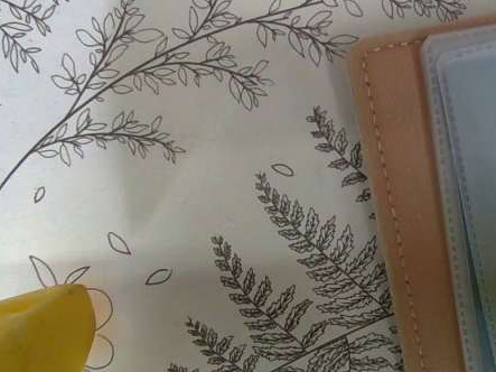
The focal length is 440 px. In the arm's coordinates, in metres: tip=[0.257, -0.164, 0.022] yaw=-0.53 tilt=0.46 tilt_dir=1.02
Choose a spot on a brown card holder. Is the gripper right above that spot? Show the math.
Brown card holder: pixel (384, 63)
Going straight down, the gripper lands at: (308, 287)
Gap right in the picture ~ 0.017 m
Gap up in the picture ~ 0.050 m
Picture right, in the arm's axes = (cos(yaw), sin(yaw)) = (cos(-0.53), sin(-0.53)) = (0.863, -0.506)
Picture up, in the arm's axes = (-sin(yaw), cos(yaw)) = (0.506, 0.863)
Move = gap right * picture right + gap up * picture up = 0.017 * (0.863, -0.506) + 0.050 * (0.506, 0.863) = (0.040, 0.035) m
Target = tip + move = (0.257, -0.164) + (0.040, 0.035) = (0.297, -0.129) m
Distance to move = sqrt(0.040**2 + 0.035**2) = 0.053 m
Lined up (within 0.02 m)? 0.053 >= 0.02, so no
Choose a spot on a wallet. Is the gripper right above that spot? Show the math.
Wallet: pixel (455, 121)
Going straight down, the gripper lands at: (308, 287)
Gap right in the picture ~ 0.031 m
Gap up in the picture ~ 0.038 m
Picture right, in the arm's axes = (cos(yaw), sin(yaw)) = (cos(-0.53), sin(-0.53)) = (0.863, -0.506)
Picture up, in the arm's axes = (-sin(yaw), cos(yaw)) = (0.506, 0.863)
Move = gap right * picture right + gap up * picture up = 0.031 * (0.863, -0.506) + 0.038 * (0.506, 0.863) = (0.046, 0.017) m
Target = tip + move = (0.257, -0.164) + (0.046, 0.017) = (0.303, -0.147) m
Distance to move = sqrt(0.046**2 + 0.017**2) = 0.049 m
Lined up (within 0.02 m)? 0.049 >= 0.02, so no
